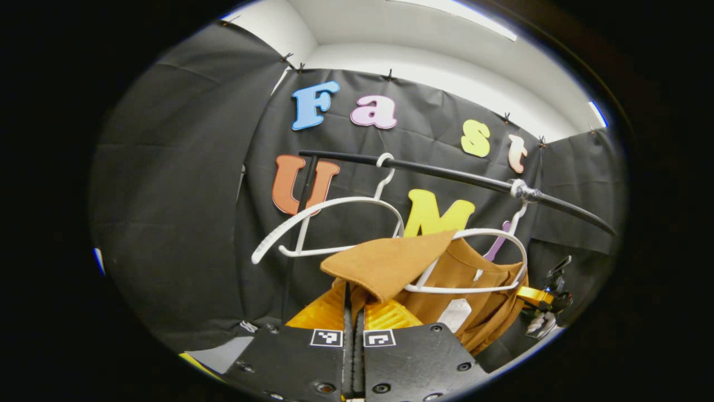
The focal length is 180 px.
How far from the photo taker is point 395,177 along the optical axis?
752 mm

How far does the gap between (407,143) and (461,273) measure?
0.71m

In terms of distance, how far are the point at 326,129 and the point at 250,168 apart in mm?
431

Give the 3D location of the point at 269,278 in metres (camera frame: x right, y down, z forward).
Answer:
(-0.511, 0.472, 0.838)

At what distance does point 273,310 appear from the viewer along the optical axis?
869 mm

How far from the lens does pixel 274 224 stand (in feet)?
2.52

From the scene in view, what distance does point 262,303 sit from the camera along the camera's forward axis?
2.715 feet

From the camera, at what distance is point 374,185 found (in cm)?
75.8

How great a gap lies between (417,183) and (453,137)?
0.34 meters

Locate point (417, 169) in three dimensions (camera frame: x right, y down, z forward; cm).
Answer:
(8.9, -6.2, 26.8)

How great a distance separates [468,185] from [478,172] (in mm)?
103

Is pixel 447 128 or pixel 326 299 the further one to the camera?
pixel 447 128

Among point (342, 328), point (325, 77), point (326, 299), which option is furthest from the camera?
point (325, 77)

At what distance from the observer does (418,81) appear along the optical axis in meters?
0.76

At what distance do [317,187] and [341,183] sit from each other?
10.6cm

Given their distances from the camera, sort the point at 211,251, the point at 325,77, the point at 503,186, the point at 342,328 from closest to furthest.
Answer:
the point at 342,328 < the point at 503,186 < the point at 211,251 < the point at 325,77

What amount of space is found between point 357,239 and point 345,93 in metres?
0.83

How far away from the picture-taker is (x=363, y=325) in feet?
0.26

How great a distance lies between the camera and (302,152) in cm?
40.8

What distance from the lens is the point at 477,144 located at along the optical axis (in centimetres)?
70.4

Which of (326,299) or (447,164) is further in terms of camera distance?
(447,164)

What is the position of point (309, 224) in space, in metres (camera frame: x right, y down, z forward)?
(-0.228, 0.101, 0.773)

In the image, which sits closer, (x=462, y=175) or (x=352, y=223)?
(x=462, y=175)
